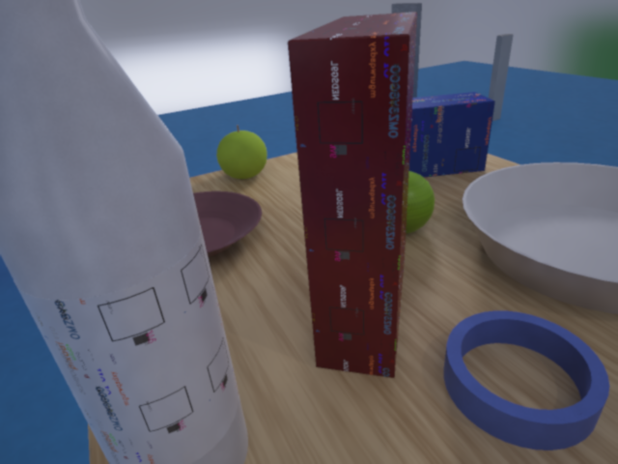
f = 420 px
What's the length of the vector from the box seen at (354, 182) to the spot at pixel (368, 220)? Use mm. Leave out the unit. 24
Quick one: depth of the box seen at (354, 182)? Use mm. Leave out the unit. 227
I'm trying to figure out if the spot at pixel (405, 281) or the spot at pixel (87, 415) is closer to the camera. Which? spot at pixel (87, 415)
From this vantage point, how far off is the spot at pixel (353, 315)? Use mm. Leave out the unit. 274
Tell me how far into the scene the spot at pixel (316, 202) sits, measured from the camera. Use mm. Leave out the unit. 239
